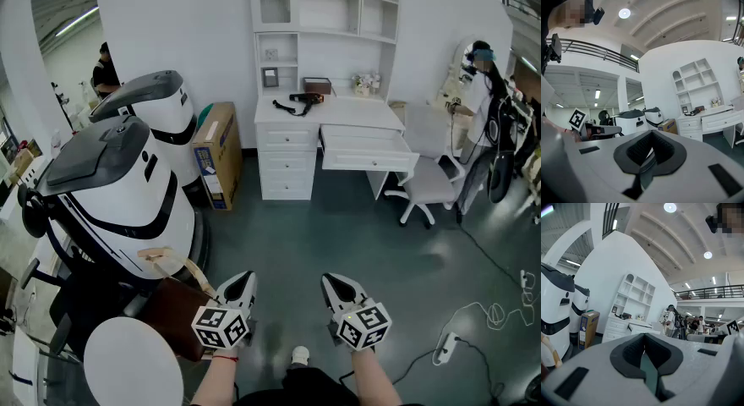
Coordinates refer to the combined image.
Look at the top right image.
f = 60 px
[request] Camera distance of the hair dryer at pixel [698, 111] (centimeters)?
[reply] 81.8 cm
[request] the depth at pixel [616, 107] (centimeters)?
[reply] 644.4 cm
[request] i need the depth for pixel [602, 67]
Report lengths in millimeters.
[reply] 1629 mm
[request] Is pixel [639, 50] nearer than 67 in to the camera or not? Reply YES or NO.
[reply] NO
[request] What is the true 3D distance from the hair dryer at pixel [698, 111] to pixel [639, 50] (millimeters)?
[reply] 4738 mm
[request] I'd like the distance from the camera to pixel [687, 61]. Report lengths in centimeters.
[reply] 120.9 cm
